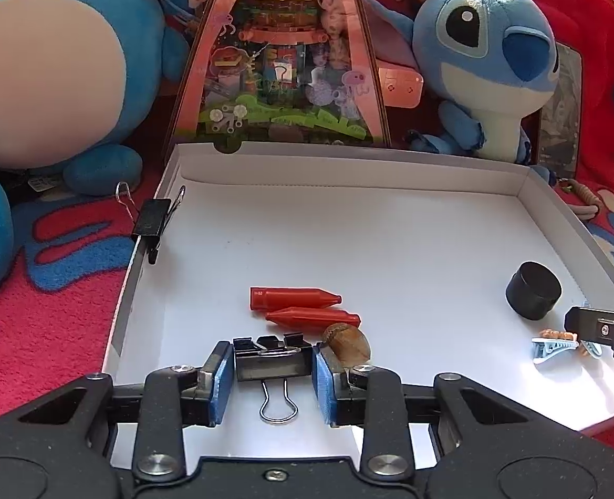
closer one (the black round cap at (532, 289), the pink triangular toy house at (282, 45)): The black round cap
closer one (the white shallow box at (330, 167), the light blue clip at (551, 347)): The light blue clip
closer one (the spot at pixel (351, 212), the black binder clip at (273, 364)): The black binder clip at (273, 364)
